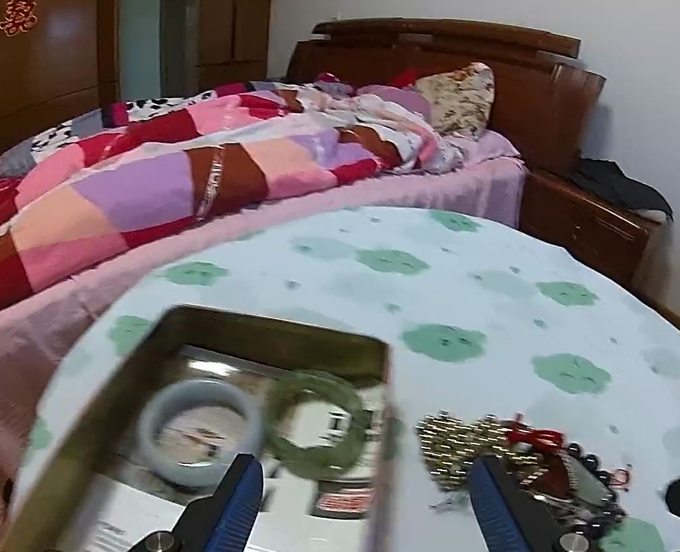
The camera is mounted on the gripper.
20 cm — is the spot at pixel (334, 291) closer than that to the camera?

No.

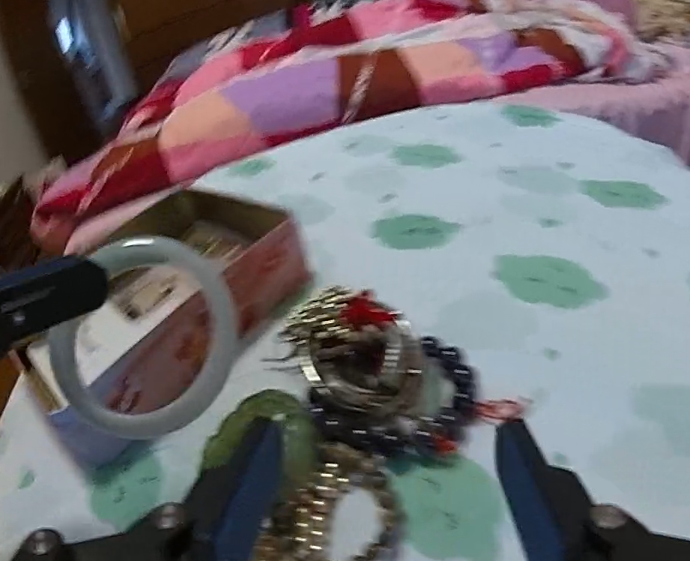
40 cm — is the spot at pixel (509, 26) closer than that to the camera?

No.

